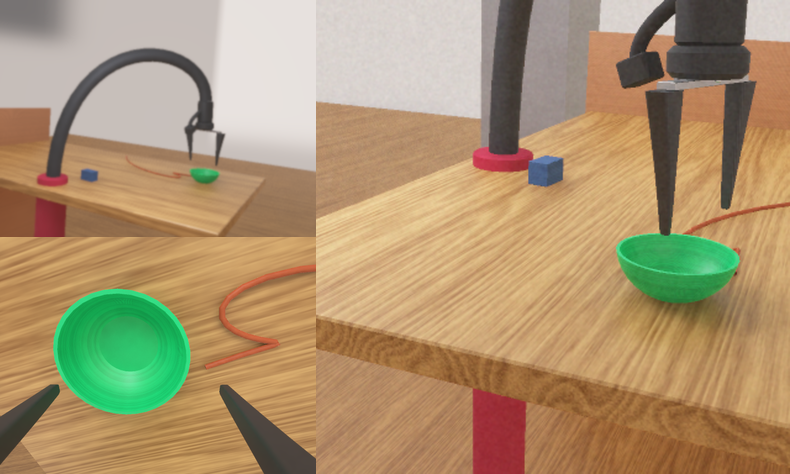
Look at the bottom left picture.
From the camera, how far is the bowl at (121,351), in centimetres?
17.7
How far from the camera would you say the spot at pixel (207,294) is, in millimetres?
160
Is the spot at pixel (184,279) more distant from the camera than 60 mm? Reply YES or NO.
YES
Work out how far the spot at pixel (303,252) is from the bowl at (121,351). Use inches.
6.7
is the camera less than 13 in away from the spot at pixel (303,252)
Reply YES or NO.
YES
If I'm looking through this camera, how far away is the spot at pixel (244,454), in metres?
0.235
